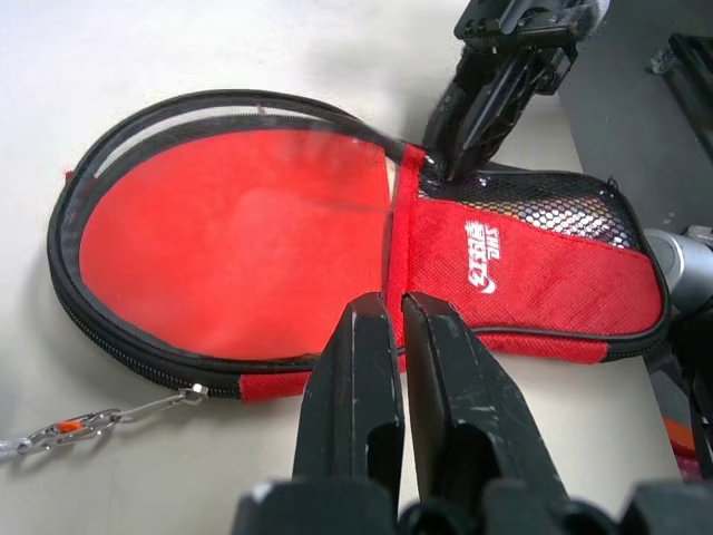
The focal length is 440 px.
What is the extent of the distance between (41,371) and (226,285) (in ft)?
0.236

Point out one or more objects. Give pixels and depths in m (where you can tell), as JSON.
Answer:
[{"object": "short chain", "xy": [77, 421]}, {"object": "table tennis paddle", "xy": [223, 223], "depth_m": 0.195}]

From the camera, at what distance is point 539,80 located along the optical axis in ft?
0.703

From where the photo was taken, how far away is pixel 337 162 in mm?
230

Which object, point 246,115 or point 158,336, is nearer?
point 158,336

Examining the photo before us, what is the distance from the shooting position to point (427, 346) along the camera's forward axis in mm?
74

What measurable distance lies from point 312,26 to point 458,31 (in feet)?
0.460

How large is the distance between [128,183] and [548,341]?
0.192 m

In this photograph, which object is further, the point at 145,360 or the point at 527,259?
the point at 527,259

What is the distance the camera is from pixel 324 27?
1.063 ft

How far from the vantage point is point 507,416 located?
63mm

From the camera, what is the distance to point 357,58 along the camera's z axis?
0.988 ft

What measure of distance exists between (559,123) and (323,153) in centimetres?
17.2

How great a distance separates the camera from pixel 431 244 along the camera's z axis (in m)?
0.203

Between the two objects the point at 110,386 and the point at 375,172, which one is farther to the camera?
the point at 375,172

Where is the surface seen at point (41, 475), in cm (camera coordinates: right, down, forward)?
(-10.3, 6.7, 14.2)

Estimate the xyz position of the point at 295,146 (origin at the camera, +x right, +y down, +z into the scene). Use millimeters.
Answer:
(-32, -65, 231)

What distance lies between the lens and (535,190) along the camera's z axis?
0.770ft
